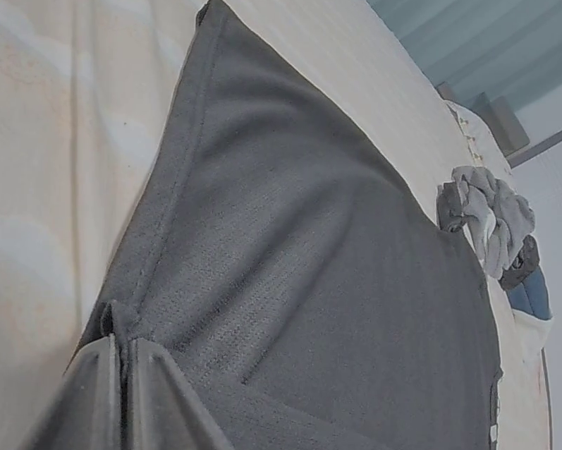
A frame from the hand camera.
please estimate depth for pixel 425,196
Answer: About 51.3cm.
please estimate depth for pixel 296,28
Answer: About 37.7cm.
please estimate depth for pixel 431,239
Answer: About 42.9cm.
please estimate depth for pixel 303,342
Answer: About 18.0cm.
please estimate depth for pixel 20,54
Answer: About 10.5cm.
